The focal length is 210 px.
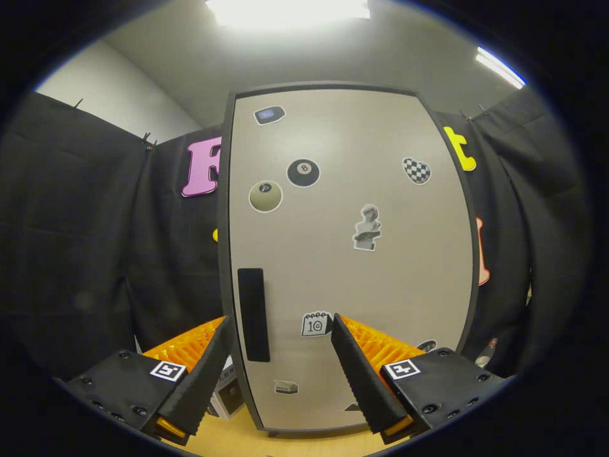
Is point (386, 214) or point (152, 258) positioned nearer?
point (386, 214)

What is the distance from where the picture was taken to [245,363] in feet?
0.745

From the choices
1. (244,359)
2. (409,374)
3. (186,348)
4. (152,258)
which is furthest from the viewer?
(152,258)

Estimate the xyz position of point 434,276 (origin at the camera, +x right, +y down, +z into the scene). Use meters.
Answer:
(0.182, 0.073, 0.242)

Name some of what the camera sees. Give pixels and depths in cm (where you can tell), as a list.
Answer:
- small white box [226,393]
- black vertical handle [253,314]: 22.3 cm
- tall shoe cabinet [347,209]: 25.6 cm

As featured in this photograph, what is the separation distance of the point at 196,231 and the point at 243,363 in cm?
66.0

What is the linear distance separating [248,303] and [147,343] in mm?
946

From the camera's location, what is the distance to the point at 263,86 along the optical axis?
298 mm

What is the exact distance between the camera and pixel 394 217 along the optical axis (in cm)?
25.4

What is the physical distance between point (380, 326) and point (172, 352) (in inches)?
9.75

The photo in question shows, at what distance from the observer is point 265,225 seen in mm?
253

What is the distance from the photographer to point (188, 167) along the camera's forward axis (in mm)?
822

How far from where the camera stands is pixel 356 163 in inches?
10.42

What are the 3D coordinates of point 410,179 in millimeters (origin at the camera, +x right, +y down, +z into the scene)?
(151, -80, 260)

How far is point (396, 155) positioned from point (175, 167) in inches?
37.86

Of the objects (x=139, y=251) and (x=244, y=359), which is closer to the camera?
(x=244, y=359)

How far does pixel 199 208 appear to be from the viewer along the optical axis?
770 mm

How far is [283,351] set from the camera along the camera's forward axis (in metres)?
0.231
